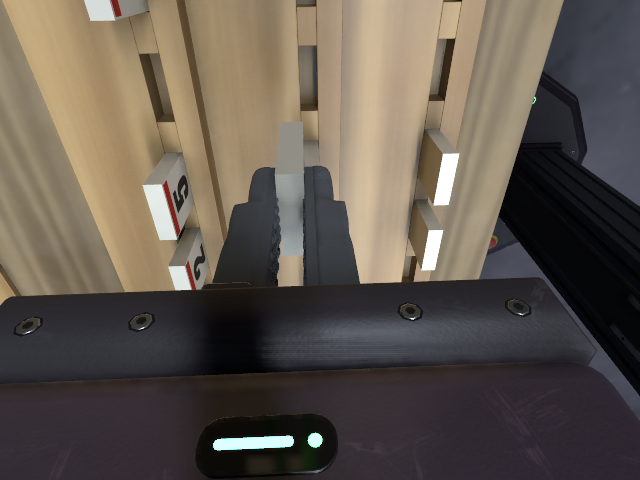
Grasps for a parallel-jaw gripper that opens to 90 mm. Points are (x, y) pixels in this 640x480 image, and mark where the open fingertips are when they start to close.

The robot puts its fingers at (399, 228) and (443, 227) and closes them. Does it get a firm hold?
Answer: Yes

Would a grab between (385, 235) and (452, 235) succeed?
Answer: Yes

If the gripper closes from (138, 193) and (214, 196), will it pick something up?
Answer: Yes

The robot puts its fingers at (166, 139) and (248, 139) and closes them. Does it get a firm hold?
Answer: No

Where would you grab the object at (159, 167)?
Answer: [[158, 143], [194, 226]]

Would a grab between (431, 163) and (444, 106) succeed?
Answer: No

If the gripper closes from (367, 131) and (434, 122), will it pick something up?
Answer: No

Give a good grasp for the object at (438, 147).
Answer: [[398, 182], [465, 133]]

